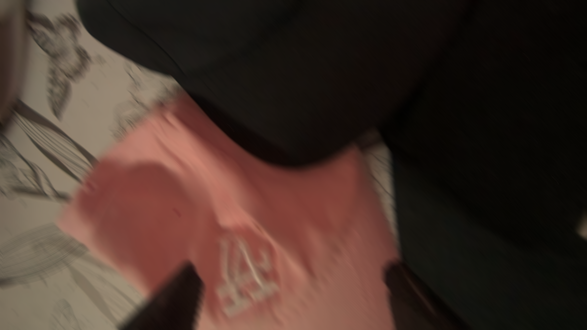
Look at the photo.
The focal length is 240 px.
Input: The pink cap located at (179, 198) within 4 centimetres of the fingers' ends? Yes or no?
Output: no
